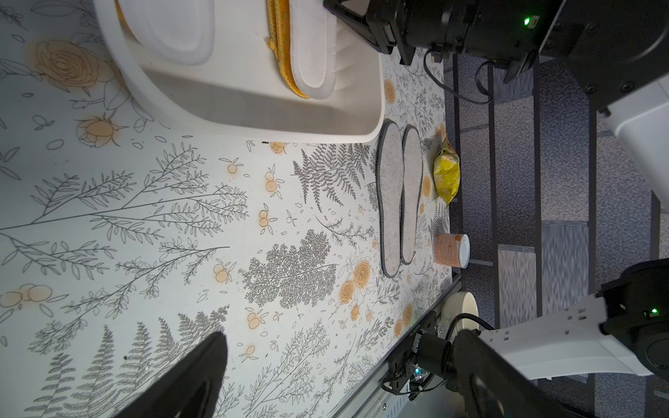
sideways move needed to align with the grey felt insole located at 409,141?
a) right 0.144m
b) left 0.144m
a
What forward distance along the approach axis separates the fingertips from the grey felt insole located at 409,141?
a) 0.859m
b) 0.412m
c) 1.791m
b
